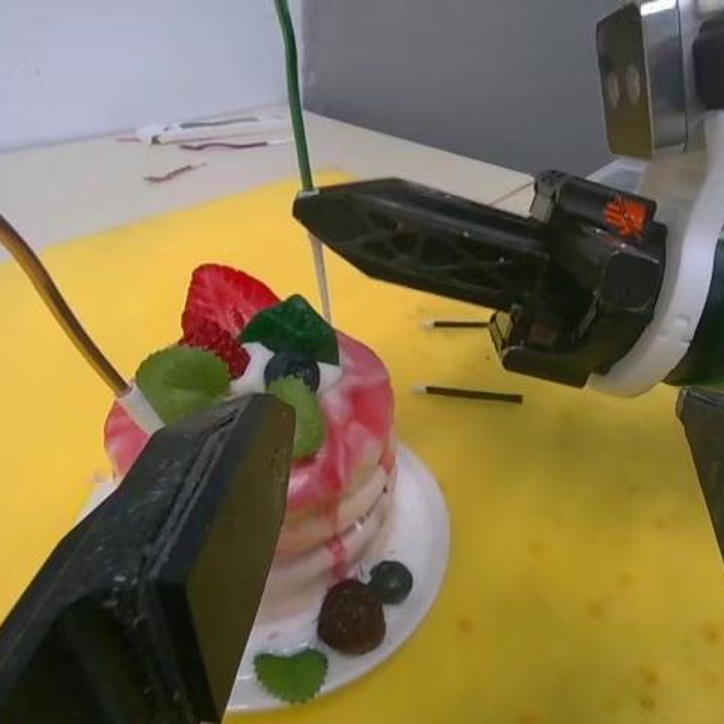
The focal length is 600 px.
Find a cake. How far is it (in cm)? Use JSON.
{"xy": [248, 343], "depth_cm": 15.4}
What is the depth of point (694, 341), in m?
0.167
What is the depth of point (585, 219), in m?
0.161
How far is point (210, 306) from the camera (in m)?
0.162
